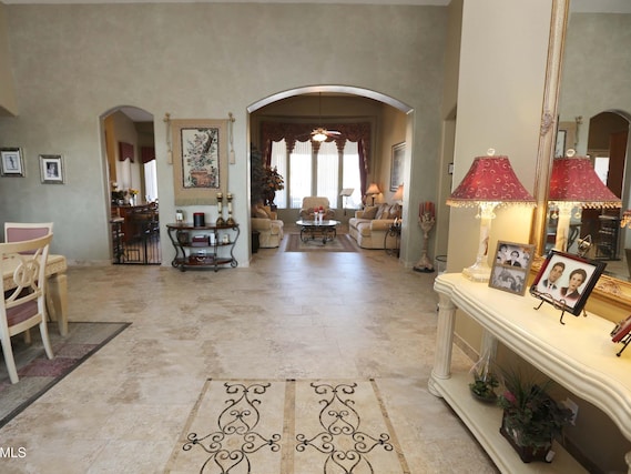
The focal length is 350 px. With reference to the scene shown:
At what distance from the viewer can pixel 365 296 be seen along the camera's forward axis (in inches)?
174

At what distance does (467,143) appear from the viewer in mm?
2956

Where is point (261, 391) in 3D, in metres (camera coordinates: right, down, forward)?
(-0.38, 1.06, 2.41)

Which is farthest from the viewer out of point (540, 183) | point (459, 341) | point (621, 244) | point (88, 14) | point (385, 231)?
point (385, 231)

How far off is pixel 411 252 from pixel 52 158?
6.15 metres

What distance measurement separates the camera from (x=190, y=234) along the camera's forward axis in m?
5.81

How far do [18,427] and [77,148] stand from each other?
4.91 metres

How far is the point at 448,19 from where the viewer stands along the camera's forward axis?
5.51 meters

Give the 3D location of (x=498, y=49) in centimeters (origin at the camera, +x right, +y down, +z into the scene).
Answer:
(130, -133, 256)

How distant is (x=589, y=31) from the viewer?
183 cm

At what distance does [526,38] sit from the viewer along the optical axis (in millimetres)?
2257

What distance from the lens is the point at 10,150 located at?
218 inches

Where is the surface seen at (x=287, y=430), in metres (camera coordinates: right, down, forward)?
(-0.16, 1.13, 2.05)

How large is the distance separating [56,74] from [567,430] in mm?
7389

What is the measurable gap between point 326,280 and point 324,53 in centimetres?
348

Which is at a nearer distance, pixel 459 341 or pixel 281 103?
pixel 459 341

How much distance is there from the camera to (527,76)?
88.6 inches

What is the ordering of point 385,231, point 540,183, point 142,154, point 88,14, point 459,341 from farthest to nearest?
point 142,154, point 385,231, point 88,14, point 459,341, point 540,183

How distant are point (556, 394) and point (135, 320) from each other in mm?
3577

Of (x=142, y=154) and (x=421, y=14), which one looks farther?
(x=142, y=154)

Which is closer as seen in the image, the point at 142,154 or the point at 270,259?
the point at 270,259

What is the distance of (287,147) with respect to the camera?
433 inches

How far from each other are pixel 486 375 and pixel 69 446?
247 centimetres
